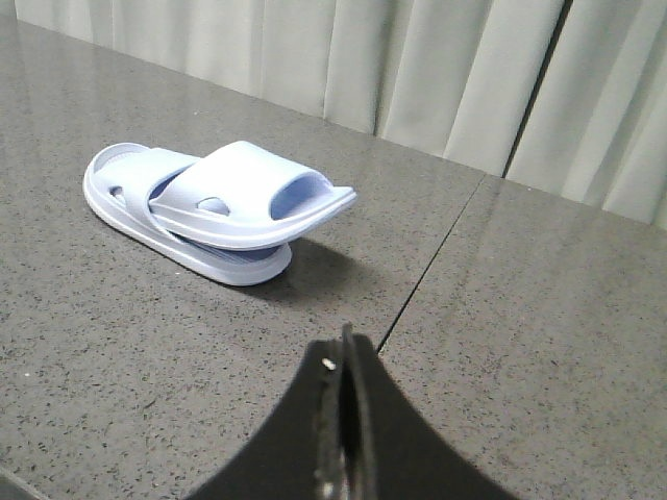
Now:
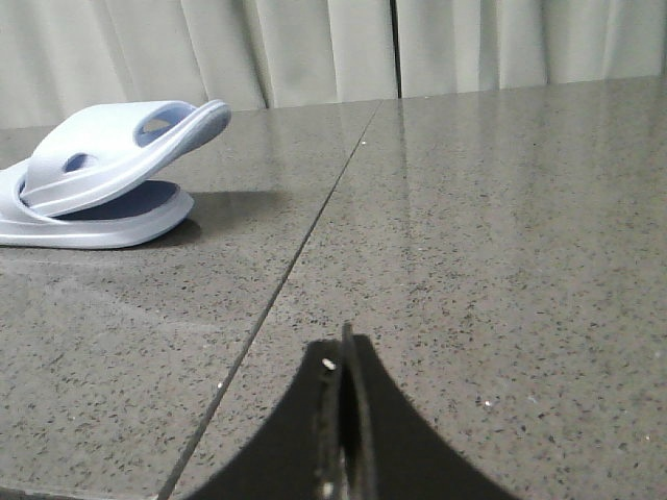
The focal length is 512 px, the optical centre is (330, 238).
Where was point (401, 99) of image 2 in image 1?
[504, 181]
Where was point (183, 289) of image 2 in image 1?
[265, 362]
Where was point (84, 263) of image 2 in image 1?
[185, 286]
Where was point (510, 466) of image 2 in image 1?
out of view
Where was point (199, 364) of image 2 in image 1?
hidden
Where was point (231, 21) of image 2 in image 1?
[374, 47]
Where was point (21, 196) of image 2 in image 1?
[150, 203]
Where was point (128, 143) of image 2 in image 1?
[263, 211]
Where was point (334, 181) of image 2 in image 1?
[419, 275]
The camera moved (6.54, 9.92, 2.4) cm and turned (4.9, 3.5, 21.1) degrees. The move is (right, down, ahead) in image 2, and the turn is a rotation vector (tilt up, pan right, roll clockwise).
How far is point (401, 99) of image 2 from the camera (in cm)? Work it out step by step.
In image 1: (504, 181)
Lens distortion: small
Corrected for the turn = (504, 181) rotated by (-4.9, -3.5, -21.1) degrees = (446, 173)
Parallax in y = 173 - 99 = 74 px
Pixels from centre = 173 - 238 = -65 px
Depth = (focal length * move down - pixels from centre * move ahead) / parallax = (512 * 9.92 - (-65) * 2.4) / 74 = (5079.04 - (-156)) / 74 = 5235.04 / 74 = 70.7 cm
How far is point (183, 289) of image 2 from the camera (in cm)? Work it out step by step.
In image 1: (265, 362)
Lens distortion: small
Corrected for the turn = (265, 362) rotated by (-4.9, -3.5, -21.1) degrees = (291, 431)
Parallax in y = 431 - 289 = 142 px
Pixels from centre = 431 - 238 = 193 px
Depth = (focal length * move down - pixels from centre * move ahead) / parallax = (512 * 9.92 - 193 * 2.4) / 142 = (5079.04 - 463.2) / 142 = 4615.84 / 142 = 32.5 cm
